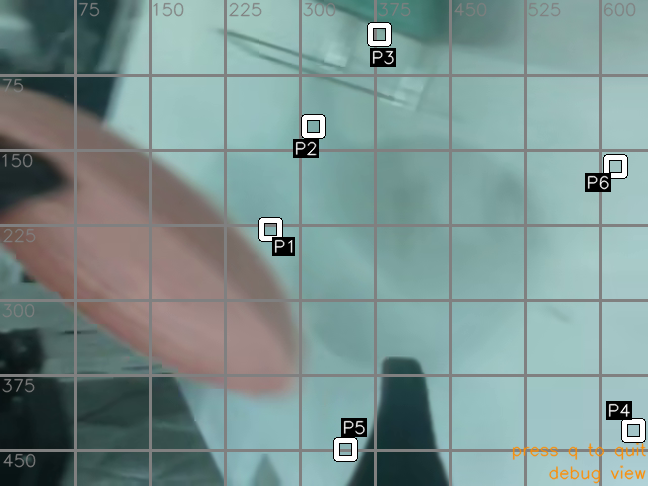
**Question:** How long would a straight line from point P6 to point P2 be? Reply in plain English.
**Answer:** The estimated distance from point P2 to point P6 is 8.9 inches.

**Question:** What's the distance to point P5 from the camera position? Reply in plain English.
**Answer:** The depth of point P5 is 15.6 inches.

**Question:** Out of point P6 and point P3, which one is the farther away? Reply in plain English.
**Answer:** Comparing point P6 with point P3, the object at greater depth is point P3.

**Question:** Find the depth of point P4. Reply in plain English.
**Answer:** From the lens, point P4 is about 10.0 inches away.

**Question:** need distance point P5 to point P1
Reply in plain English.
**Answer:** The actual distance between point P5 and point P1 is close to 7.0 inches.

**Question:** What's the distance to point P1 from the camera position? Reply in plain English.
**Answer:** Point P1 lies at roughly 19.1 inches from the camera.

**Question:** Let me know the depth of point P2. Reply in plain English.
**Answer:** In camera coordinates, point P2 has a depth of 17.5 inches.

